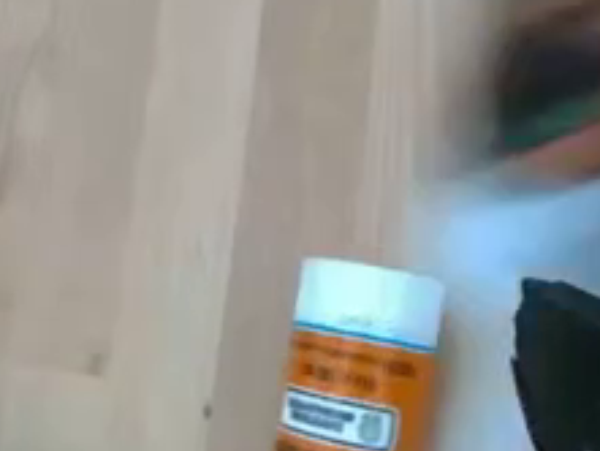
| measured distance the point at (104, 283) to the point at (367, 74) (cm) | 13.6 |
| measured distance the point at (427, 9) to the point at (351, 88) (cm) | 4.2 |
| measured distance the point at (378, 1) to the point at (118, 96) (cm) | 11.6 |
